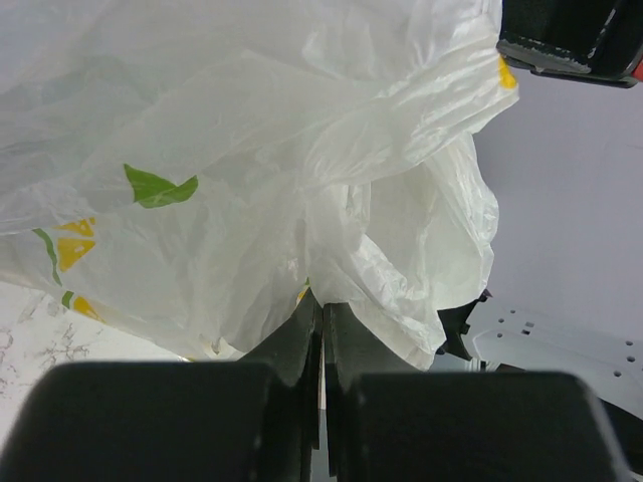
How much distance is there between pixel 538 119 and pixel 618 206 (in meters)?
0.178

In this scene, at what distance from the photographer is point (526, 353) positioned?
1.367ft

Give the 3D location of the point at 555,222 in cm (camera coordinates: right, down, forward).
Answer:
(39.3, -3.5, 67.3)

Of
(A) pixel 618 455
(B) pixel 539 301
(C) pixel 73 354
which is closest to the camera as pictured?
(A) pixel 618 455

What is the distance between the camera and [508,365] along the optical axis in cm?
43.4

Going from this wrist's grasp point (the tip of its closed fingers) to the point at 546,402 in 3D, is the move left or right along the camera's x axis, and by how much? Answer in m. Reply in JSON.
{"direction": "right", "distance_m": 0.020}

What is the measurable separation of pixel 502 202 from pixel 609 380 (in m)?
0.426

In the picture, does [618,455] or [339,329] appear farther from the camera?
[339,329]

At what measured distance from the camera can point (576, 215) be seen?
25.22 inches

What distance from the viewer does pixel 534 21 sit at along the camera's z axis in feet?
0.376

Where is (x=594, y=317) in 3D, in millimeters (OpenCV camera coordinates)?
(470, 133, 685)

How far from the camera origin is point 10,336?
264 millimetres

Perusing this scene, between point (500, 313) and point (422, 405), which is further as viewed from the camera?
point (500, 313)

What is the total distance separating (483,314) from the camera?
1.514 ft

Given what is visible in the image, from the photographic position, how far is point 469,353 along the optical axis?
0.462m

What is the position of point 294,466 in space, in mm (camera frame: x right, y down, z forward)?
(-5, 36, 62)

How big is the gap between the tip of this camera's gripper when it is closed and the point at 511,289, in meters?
0.755

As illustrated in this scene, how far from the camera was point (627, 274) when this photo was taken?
0.614m

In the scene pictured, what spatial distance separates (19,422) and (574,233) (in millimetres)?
764

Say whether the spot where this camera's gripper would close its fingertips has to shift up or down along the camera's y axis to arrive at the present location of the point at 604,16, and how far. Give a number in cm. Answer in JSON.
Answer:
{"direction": "up", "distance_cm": 8.1}

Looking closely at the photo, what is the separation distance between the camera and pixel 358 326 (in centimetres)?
10.3

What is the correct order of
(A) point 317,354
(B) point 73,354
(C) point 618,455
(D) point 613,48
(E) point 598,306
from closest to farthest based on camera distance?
(C) point 618,455, (A) point 317,354, (D) point 613,48, (B) point 73,354, (E) point 598,306

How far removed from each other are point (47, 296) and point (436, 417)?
1.045ft

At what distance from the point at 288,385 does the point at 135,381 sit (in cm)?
1.5

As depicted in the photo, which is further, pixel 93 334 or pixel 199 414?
pixel 93 334

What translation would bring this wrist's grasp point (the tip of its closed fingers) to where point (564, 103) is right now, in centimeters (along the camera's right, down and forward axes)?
(35.5, -22.6, 43.1)

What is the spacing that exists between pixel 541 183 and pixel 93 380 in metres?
0.744
